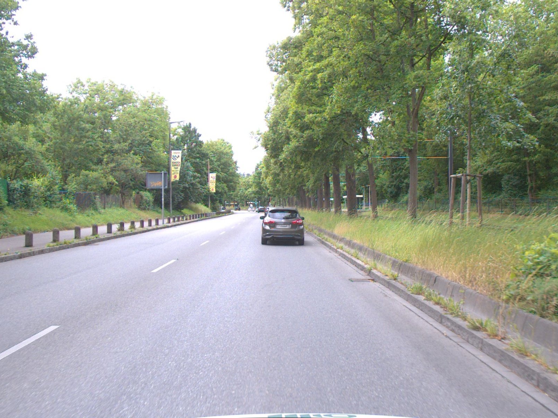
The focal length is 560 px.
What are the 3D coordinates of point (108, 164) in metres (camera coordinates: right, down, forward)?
(-18.33, -4.54, 60.78)

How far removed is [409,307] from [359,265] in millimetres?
6363

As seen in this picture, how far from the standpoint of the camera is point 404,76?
67.1ft

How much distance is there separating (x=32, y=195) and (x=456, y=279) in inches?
1134

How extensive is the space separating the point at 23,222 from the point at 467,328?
25.8 m

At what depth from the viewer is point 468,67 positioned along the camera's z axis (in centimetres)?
1411

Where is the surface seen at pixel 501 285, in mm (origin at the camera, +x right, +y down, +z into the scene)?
(2985, 982, 7548)

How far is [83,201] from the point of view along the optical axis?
4033 cm

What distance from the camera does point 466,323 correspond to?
6988mm

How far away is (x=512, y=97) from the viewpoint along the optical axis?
14.0 metres

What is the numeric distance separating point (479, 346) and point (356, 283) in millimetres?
5160

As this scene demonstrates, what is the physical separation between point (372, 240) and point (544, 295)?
10.3 m

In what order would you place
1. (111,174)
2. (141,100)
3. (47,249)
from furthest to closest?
(141,100) > (111,174) > (47,249)

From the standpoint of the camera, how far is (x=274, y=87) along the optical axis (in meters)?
50.4

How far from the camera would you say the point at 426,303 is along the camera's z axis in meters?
8.63

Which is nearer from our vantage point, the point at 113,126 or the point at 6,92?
the point at 6,92

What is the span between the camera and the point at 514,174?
4407 centimetres

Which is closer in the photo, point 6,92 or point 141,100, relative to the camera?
point 6,92

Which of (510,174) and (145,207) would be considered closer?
(510,174)

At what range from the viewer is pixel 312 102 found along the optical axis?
2777cm

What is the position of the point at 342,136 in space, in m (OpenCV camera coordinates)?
(3.09, -3.37, 27.46)

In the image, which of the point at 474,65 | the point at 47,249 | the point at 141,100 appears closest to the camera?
the point at 474,65

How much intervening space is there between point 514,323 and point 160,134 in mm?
64985
